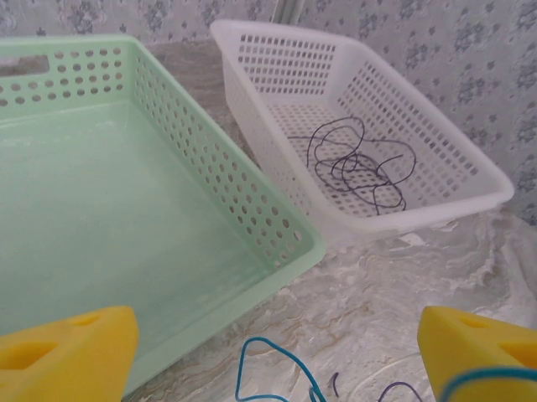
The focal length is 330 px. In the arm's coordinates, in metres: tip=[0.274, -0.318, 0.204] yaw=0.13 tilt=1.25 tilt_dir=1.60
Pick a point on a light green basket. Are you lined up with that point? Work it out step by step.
Light green basket: pixel (132, 205)
Spot straight below the gripper: below the picture
Offset right in the picture ≈ -0.094 m
Offset up in the picture ≈ 0.183 m
Picture right, in the arm's axes = (cos(yaw), sin(yaw)) = (cos(0.13), sin(0.13)) = (0.992, 0.130)
Picture up, in the arm's axes = (-sin(yaw), cos(yaw)) = (-0.130, 0.992)
Move = offset right × picture right + offset up × picture up = -0.094 × (0.992, 0.130) + 0.183 × (-0.130, 0.992) = (-0.117, 0.169) m
New position = tip + move = (0.274, -0.318) + (-0.117, 0.169) = (0.157, -0.149) m
Distance to move = √((-0.117)² + 0.169²) = 0.206 m
Lined up (within 0.02 m)? 0.206 ≥ 0.02, so no
